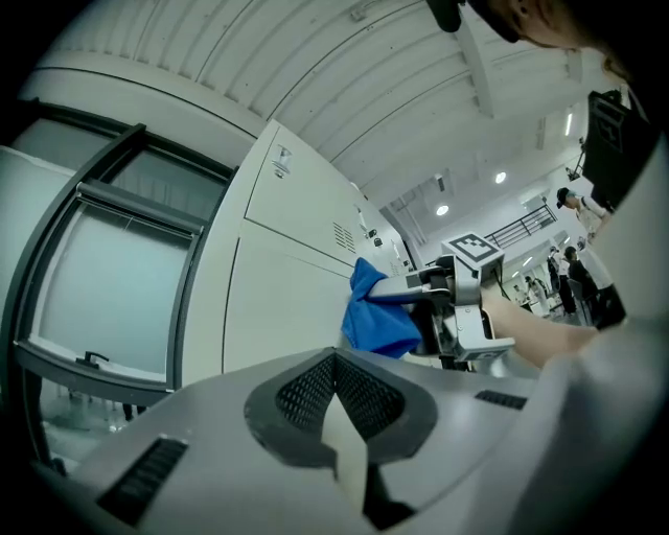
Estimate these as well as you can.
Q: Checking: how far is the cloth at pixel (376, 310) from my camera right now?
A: I'd say 19.4 cm.
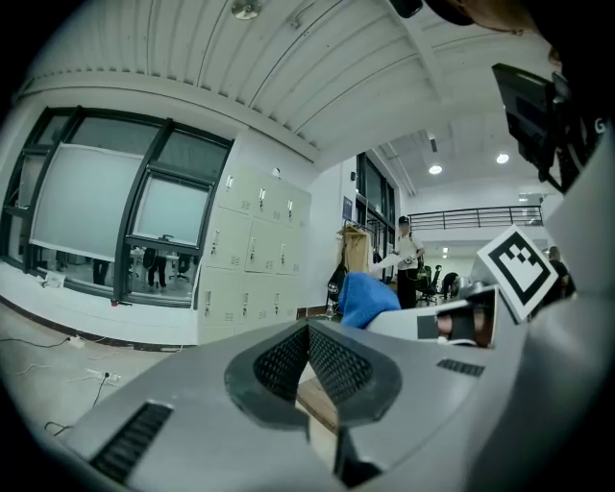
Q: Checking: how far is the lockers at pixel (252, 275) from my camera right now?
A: I'd say 115.1 cm.
